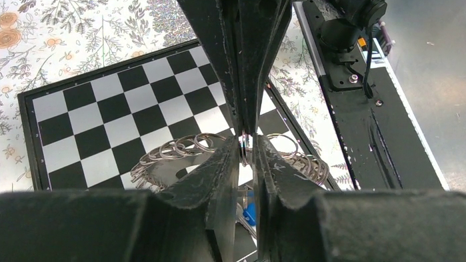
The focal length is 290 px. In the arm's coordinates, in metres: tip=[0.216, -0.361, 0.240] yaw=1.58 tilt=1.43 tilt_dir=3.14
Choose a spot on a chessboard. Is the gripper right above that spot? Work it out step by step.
Chessboard: pixel (103, 115)
Spot straight below the gripper: (243, 151)
Error right in the image: about -0.169 m
Error up in the image: about 0.117 m
Image right, in the arm's axes = (cos(yaw), sin(yaw)) = (cos(1.58), sin(1.58)) = (-0.009, 1.000)
Image up, in the arm's axes = (-sin(yaw), cos(yaw)) = (-1.000, -0.009)
Move = error right * image right + error up * image up = -0.169 * (-0.009, 1.000) + 0.117 * (-1.000, -0.009) = (-0.115, -0.170) m
Target = tip + move = (0.216, -0.361) + (-0.115, -0.170) = (0.101, -0.531) m
Distance to move = sqrt((-0.115)^2 + (-0.170)^2) = 0.205 m
Lined up (within 0.02 m)? 0.205 >= 0.02, so no
